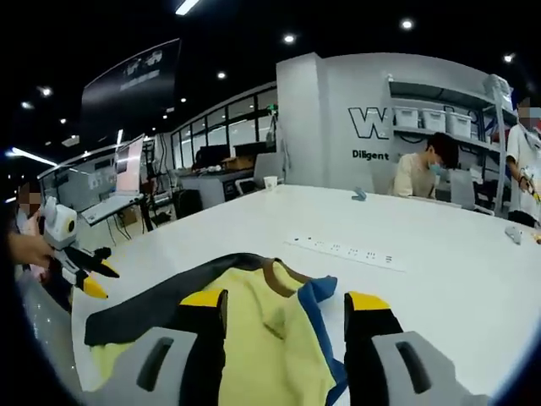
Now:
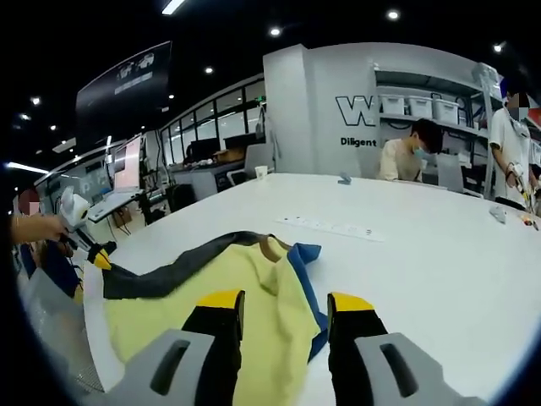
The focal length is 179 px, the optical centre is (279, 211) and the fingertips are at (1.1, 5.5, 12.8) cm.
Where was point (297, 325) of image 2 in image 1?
[308, 380]
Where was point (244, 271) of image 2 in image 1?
[244, 302]
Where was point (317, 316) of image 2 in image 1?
[332, 367]
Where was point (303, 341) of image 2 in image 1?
[316, 399]
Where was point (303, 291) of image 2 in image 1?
[316, 338]
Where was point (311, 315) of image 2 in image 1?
[325, 368]
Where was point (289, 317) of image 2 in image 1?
[298, 370]
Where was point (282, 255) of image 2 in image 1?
[291, 289]
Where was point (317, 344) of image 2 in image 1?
[333, 395]
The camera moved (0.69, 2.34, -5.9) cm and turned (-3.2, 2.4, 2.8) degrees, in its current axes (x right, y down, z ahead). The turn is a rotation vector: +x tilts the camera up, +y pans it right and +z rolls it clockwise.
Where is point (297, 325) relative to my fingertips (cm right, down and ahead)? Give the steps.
In image 1: (308, 380)
Lens distortion: too large to triangulate
Estimated depth: about 19.5 cm
Right of the camera: about 2.2 cm
Down from the camera: about 14.5 cm
Offset = (right, down, depth) - fingertips = (2.2, 14.5, 19.5) - (1.1, 5.5, 12.8) = (1.1, 9.0, 6.7) cm
Between the fingers? no
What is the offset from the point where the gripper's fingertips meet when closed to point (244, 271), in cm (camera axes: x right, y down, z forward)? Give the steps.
In image 1: (244, 302)
Lens distortion: too large to triangulate
Estimated depth: about 31.8 cm
Right of the camera: about -6.5 cm
Down from the camera: about 11.1 cm
Offset = (right, down, depth) - fingertips = (-6.5, 11.1, 31.8) - (1.1, 5.5, 12.8) = (-7.6, 5.6, 19.0) cm
Between the fingers? no
